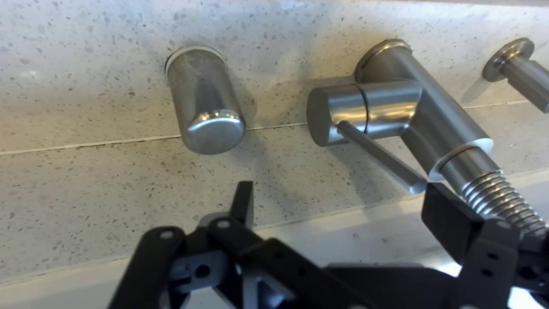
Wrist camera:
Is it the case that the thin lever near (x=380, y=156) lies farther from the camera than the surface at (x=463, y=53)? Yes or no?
No

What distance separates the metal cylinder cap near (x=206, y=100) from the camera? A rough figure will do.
Approx. 20 centimetres

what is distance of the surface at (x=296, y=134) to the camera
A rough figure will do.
Approx. 31 centimetres

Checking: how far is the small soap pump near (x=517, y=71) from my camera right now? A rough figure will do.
Approx. 33 centimetres

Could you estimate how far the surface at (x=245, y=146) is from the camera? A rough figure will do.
Approx. 29 centimetres

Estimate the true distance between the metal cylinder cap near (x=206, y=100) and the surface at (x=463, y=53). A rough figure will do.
Approx. 27 centimetres

